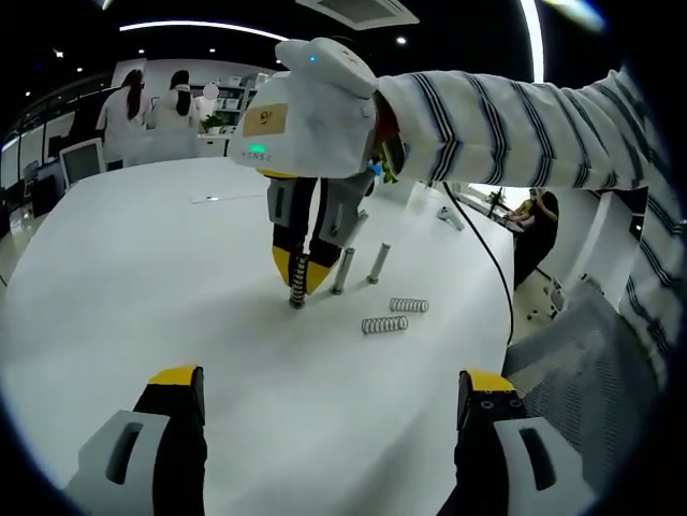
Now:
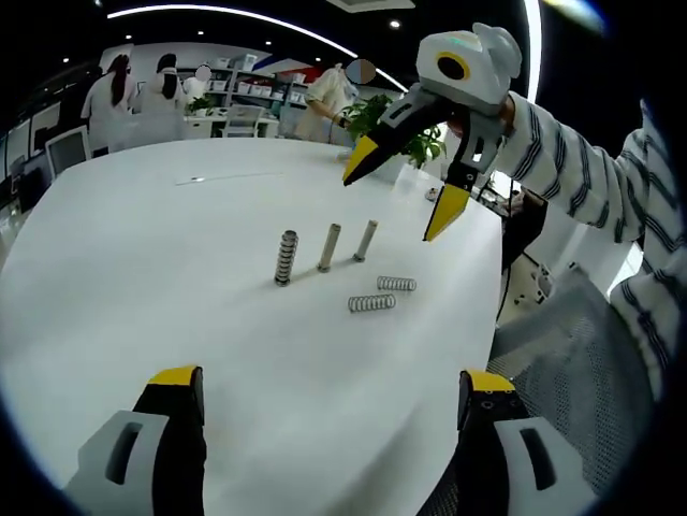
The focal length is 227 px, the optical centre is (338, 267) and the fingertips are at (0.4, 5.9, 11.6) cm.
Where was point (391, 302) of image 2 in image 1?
[404, 324]
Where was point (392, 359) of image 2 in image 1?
[403, 379]
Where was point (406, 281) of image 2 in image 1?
[418, 302]
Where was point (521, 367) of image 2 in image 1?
[532, 384]
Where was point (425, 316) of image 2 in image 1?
[436, 336]
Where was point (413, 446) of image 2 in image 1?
[417, 453]
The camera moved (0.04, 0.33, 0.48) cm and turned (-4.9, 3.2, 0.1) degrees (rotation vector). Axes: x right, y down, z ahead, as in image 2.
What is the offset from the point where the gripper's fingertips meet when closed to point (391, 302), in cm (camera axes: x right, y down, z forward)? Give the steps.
Same point in image 1: (404, 324)
Lens distortion: small
Without the rotation = (404, 324) rotated by (4.9, -3.2, -0.1) degrees = (390, 303)
Shift in x = 390 - 391 = -1 px, too small to triangulate
Depth by eye ≈ 24.7 cm
Right of the camera ≈ 6.0 cm
Down from the camera ≈ 3.9 cm
Offset = (right, down, depth) - fingertips = (6.0, 3.9, 24.7) - (0.4, 5.9, 11.6) = (5.6, -2.0, 13.1) cm
Between the fingers? no
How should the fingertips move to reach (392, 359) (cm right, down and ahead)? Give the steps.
Same point in image 1: (403, 379)
Lens distortion: too large to triangulate
Depth by eye ≈ 19.3 cm
Right of the camera ≈ 5.0 cm
Down from the camera ≈ 8.4 cm
Offset = (right, down, depth) - fingertips = (5.0, 8.4, 19.3) - (0.4, 5.9, 11.6) = (4.6, 2.5, 7.7) cm
Between the fingers? no
